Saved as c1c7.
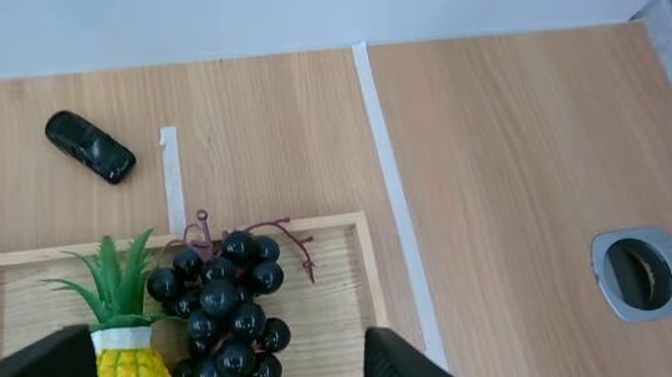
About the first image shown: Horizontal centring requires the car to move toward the right.
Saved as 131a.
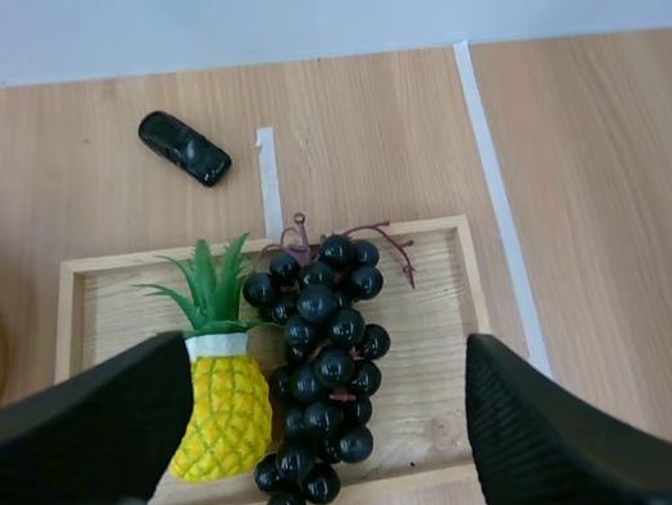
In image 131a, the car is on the left.
